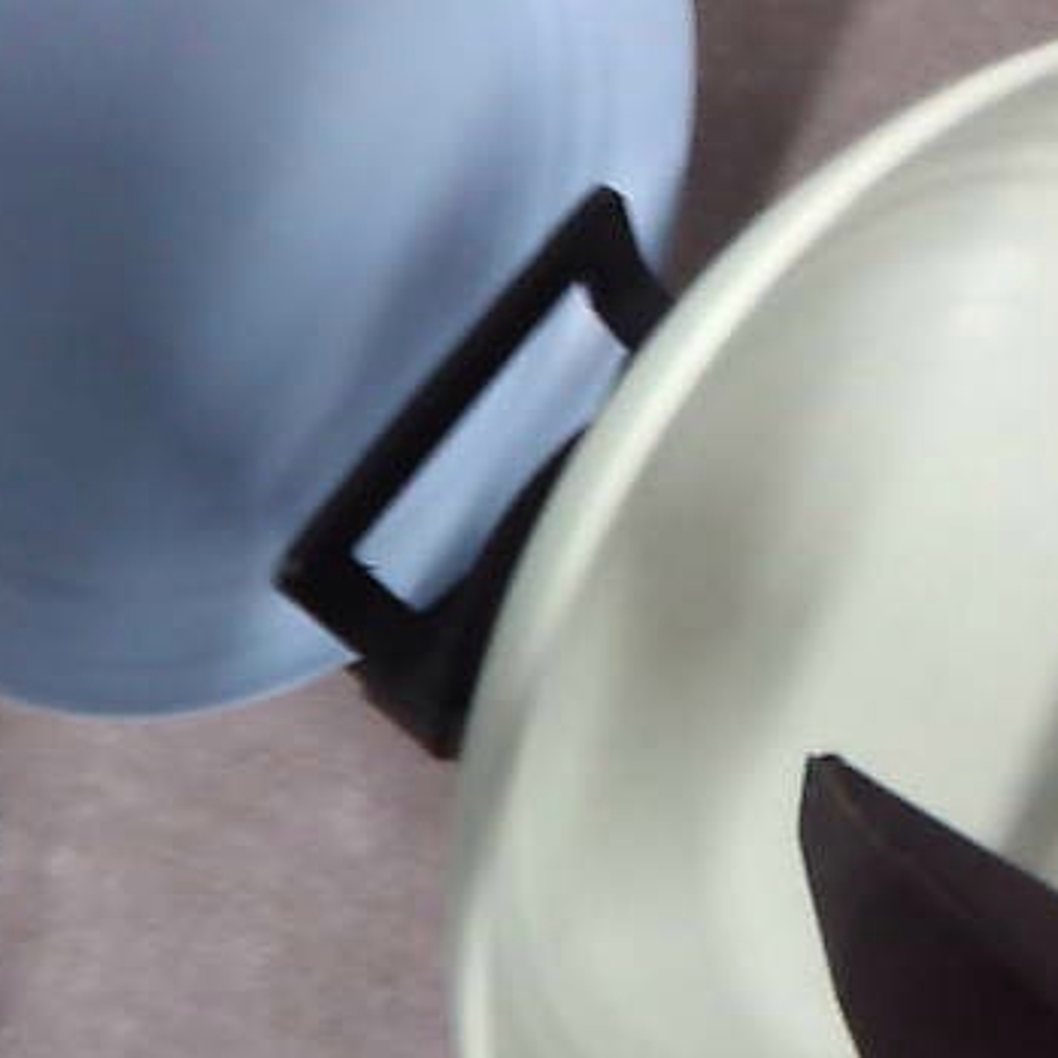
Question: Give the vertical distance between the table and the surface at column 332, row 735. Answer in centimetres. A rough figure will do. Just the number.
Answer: 0

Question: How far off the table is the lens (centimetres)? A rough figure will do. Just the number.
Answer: 31

